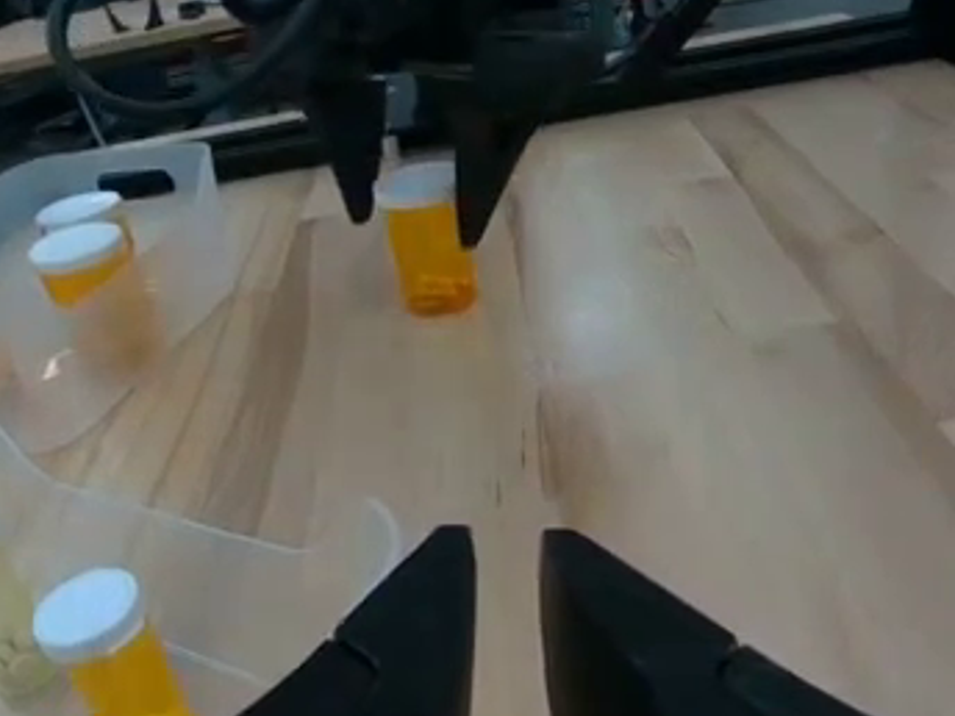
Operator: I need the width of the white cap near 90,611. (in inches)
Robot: Width-wise, the white cap near 90,611 comes in at 1.1 inches.
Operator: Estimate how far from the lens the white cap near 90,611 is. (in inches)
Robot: From where the picture was taken, the white cap near 90,611 is about 8.7 inches away.
